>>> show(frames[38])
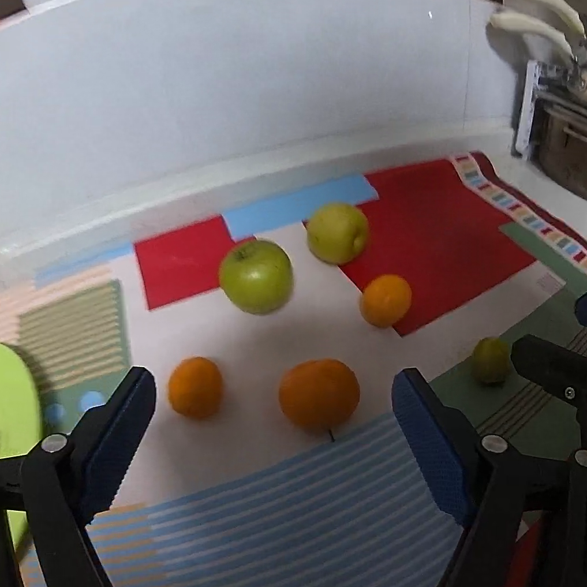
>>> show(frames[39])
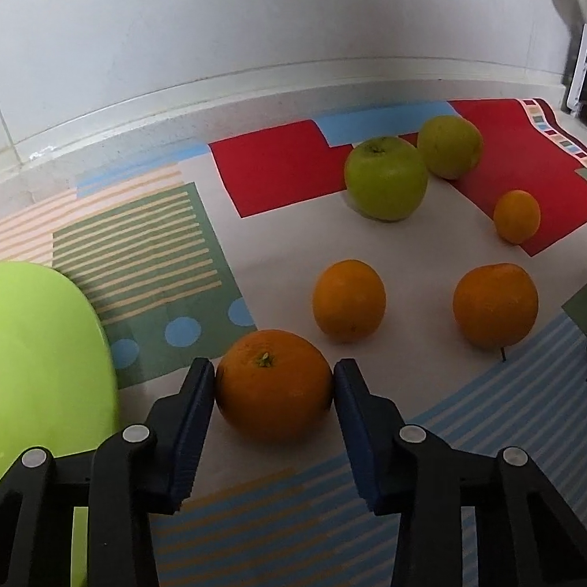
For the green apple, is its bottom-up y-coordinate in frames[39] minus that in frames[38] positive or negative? positive
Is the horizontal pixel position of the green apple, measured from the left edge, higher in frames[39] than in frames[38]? yes
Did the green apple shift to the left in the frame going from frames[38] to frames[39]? no
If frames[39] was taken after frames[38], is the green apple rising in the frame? yes
